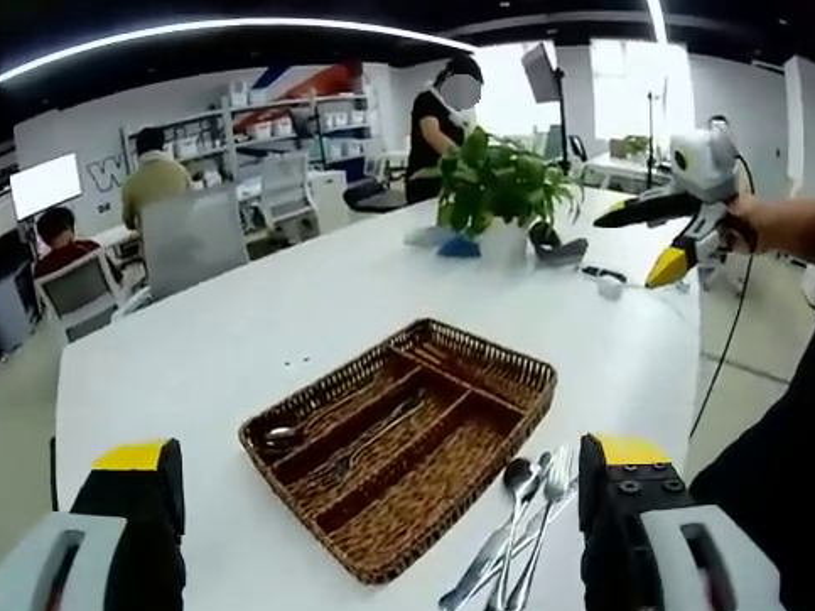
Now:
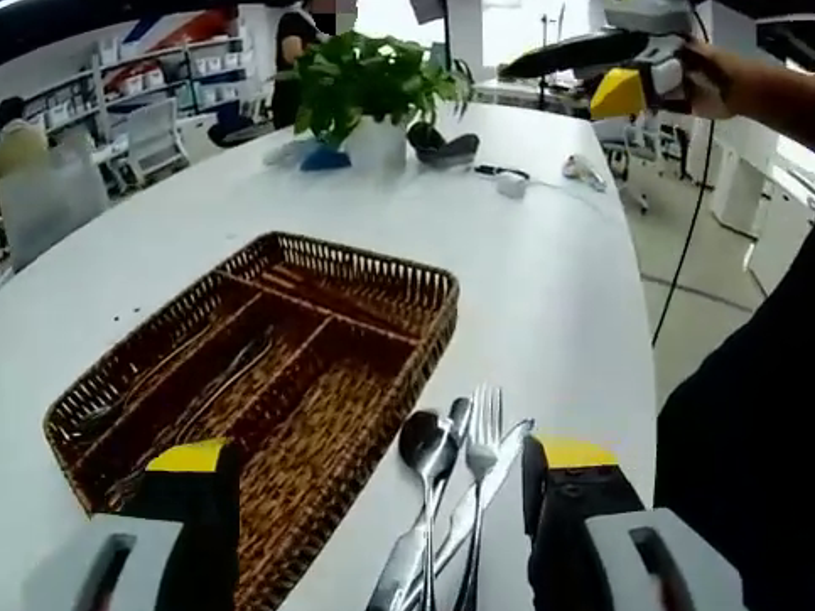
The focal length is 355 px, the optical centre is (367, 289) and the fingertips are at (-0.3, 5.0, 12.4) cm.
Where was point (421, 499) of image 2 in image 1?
[512, 510]
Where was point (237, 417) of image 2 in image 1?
[401, 449]
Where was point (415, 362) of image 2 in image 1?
[523, 425]
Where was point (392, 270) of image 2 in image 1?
[513, 360]
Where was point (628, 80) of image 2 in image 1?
[676, 258]
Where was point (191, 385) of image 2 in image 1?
[363, 423]
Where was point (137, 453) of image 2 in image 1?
[318, 463]
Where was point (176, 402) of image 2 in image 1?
[351, 433]
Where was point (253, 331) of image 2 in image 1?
[410, 391]
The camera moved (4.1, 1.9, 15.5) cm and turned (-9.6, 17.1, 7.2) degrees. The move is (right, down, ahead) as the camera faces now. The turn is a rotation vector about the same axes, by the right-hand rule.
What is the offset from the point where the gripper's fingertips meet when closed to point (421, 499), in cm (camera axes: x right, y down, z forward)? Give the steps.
Same point in image 1: (512, 510)
Lens distortion: too large to triangulate
Depth by eye ~ 21.0 cm
Right of the camera ~ 3.7 cm
Down from the camera ~ 14.4 cm
From the fingertips = (right, down, depth) - fingertips = (3.7, 14.4, 21.0) - (-0.3, 5.0, 12.4) = (4.0, 9.4, 8.6) cm
Is that point where the fingertips would close? no
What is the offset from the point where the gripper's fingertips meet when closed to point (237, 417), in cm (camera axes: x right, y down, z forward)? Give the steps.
Same point in image 1: (401, 449)
Lens distortion: too large to triangulate
Depth by eye ~ 22.5 cm
Right of the camera ~ -9.2 cm
Down from the camera ~ 9.0 cm
From the fingertips = (right, down, depth) - fingertips = (-9.2, 9.0, 22.5) - (-0.3, 5.0, 12.4) = (-8.9, 4.0, 10.1) cm
Is that point where the fingertips would close? no
